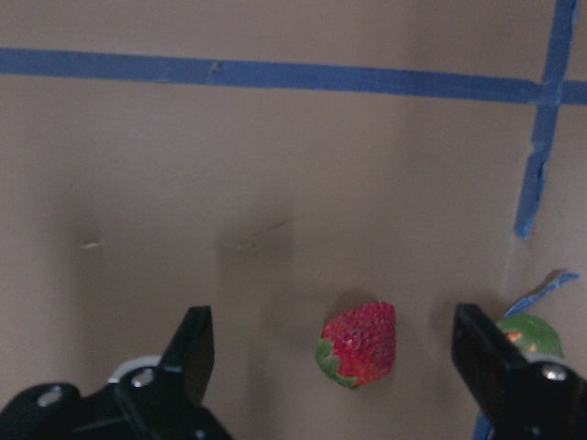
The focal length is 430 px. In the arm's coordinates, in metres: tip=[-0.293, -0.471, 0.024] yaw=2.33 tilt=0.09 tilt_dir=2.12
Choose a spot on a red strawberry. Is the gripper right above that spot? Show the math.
Red strawberry: pixel (355, 352)
Where the gripper would land: (322, 288)
Offset right in the image ≈ 0.010 m
Offset up in the image ≈ -0.017 m
Image right, in the arm's axes = (cos(yaw), sin(yaw)) = (cos(2.33), sin(2.33)) = (-0.688, 0.725)
Image up, in the arm's axes = (-sin(yaw), cos(yaw)) = (-0.725, -0.688)
Move = offset right * image right + offset up * image up = 0.010 * (-0.688, 0.725) + (-0.017) * (-0.725, -0.688) = (0.005, 0.019) m
New position = tip + move = (-0.293, -0.471) + (0.005, 0.019) = (-0.288, -0.452) m
Length of the move = sqrt(0.005^2 + 0.019^2) = 0.01965 m
Lined up (within 0.02 m)? 0.01965 < 0.02, so yes
